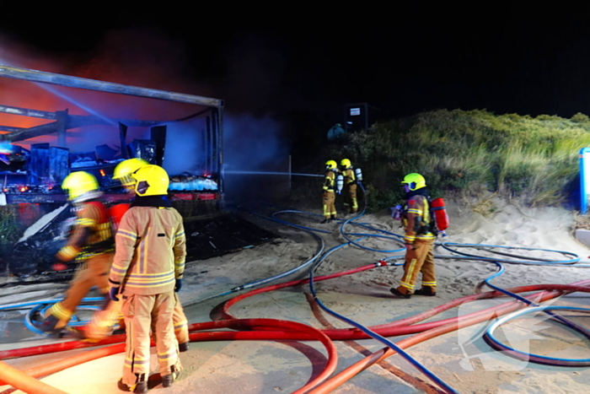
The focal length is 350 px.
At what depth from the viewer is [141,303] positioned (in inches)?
96.7

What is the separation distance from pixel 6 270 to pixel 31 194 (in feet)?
5.65

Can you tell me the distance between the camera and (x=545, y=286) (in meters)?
4.18

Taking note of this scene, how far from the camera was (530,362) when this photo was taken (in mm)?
2775

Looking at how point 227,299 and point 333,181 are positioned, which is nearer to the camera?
point 227,299

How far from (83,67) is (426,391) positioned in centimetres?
2100

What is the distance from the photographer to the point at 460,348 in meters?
3.06

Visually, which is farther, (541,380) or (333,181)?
(333,181)

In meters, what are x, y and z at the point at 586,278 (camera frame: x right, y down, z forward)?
(4.16, 1.17, 5.02)

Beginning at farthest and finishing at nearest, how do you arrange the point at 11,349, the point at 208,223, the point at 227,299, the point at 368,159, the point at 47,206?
the point at 368,159
the point at 208,223
the point at 47,206
the point at 227,299
the point at 11,349

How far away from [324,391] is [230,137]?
15460 mm

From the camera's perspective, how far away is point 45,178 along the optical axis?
780cm

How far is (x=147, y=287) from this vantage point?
246cm

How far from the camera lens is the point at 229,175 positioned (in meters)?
16.3

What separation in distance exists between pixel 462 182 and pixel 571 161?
2683 mm

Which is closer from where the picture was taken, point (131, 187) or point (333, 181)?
point (131, 187)

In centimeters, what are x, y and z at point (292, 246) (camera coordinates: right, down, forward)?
(-6, 102, 719)

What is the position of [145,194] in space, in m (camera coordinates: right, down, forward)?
(-1.09, -0.02, 2.56)

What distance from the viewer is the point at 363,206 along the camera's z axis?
36.0ft

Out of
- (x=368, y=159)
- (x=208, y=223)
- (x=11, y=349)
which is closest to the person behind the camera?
(x=11, y=349)

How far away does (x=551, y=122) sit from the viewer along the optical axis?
14977 mm

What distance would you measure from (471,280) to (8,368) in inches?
203

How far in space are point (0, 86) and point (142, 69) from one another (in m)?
5.98
